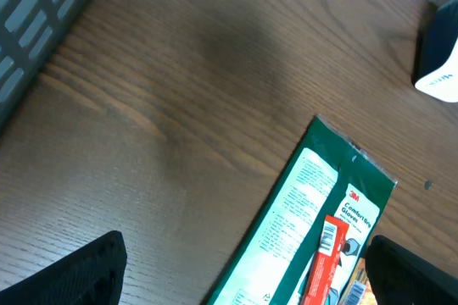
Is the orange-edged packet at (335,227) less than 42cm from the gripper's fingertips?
Yes.
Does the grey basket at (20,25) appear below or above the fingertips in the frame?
Above.
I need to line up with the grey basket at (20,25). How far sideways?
Left by 13.1cm.
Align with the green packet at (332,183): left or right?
Right.
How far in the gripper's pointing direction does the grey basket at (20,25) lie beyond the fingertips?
10.4cm.
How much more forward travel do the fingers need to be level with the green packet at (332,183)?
19.3cm.
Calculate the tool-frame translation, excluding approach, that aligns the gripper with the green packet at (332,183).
Right by 9.5cm, down by 9.5cm.
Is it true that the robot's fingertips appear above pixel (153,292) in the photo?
Yes.
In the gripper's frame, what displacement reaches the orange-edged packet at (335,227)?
Right by 9.7cm, down by 13.4cm, forward by 16.5cm.
